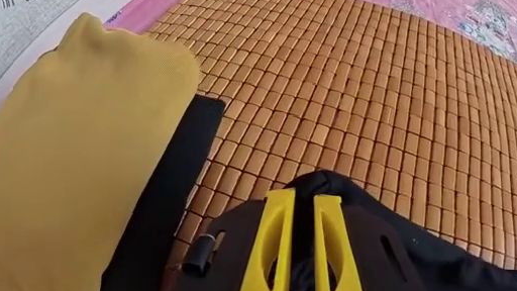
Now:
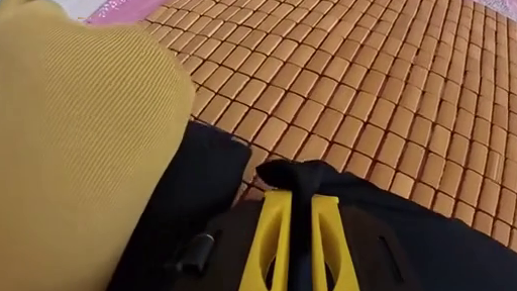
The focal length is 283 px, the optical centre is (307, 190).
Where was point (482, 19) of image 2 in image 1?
[387, 20]
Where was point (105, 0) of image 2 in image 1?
hidden
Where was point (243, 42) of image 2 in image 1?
[211, 55]
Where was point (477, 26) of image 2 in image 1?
[382, 26]
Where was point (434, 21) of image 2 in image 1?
[347, 26]
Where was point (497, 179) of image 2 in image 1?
[390, 123]
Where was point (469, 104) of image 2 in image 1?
[369, 80]
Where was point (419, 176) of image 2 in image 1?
[332, 125]
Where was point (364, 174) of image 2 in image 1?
[295, 127]
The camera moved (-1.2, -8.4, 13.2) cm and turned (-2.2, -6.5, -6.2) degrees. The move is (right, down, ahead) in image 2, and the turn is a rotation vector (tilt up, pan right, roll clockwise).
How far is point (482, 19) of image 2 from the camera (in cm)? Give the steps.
In image 1: (387, 20)
Lens distortion: too large to triangulate
Depth ≈ 34.9 cm
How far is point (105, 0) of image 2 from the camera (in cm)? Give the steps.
In image 1: hidden, so can't triangulate
Depth ≈ 32.8 cm
